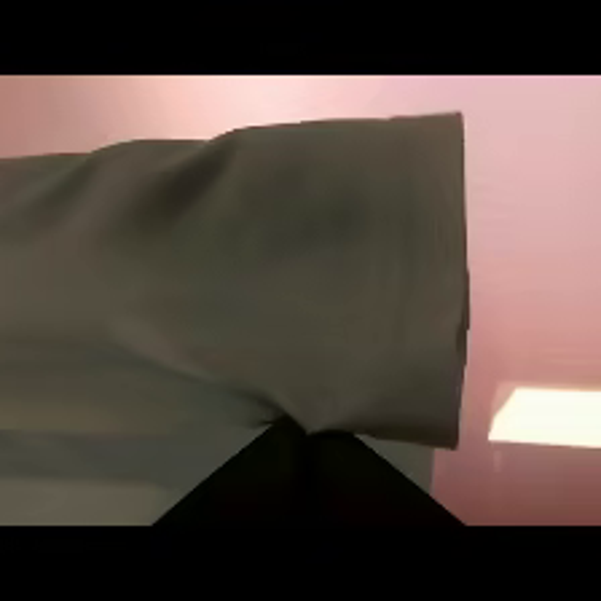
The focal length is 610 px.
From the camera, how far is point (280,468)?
About 124 mm.
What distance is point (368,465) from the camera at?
About 125 mm.
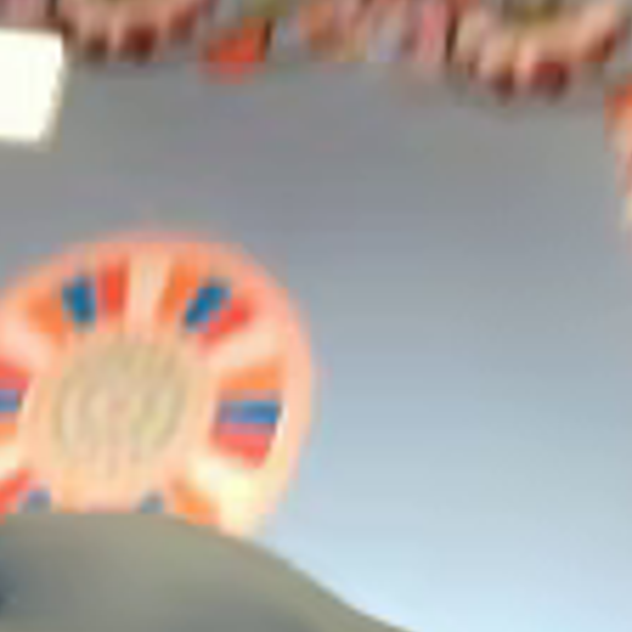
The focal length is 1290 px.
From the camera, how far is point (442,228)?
About 785 mm.
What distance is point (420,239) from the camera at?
About 782 mm.
